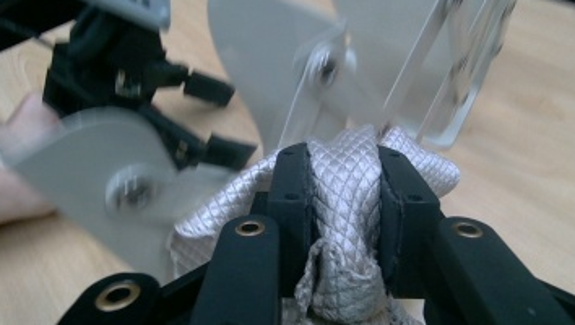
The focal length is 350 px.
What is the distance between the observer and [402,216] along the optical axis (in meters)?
0.075

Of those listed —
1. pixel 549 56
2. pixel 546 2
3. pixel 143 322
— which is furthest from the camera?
pixel 546 2

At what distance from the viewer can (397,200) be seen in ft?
0.254

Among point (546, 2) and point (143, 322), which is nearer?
point (143, 322)

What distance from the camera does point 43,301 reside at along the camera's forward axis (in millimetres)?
234

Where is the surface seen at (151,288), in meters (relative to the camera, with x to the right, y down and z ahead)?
(-0.023, 0.021, 0.062)

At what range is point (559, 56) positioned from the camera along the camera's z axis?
1.040 feet

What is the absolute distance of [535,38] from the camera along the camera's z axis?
33.8 centimetres

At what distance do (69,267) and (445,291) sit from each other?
25.8 centimetres

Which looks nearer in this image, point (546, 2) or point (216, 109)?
point (216, 109)

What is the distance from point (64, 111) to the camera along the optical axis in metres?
0.213

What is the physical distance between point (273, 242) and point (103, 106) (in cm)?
18.3

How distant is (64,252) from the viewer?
254mm

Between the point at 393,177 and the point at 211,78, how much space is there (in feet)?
0.823

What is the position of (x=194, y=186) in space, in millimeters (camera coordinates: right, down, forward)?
(-32, 8, 126)

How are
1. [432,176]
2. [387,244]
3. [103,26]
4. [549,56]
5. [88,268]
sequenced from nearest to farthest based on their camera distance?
[387,244]
[432,176]
[103,26]
[88,268]
[549,56]

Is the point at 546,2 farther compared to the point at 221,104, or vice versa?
the point at 546,2

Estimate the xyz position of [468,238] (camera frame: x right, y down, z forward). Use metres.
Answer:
(0.035, 0.015, 0.066)

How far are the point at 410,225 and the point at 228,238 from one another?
0.038 meters

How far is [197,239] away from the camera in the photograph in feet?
0.344

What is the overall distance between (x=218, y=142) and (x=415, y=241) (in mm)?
187

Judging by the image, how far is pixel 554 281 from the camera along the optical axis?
0.197 meters

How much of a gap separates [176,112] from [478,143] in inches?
10.27
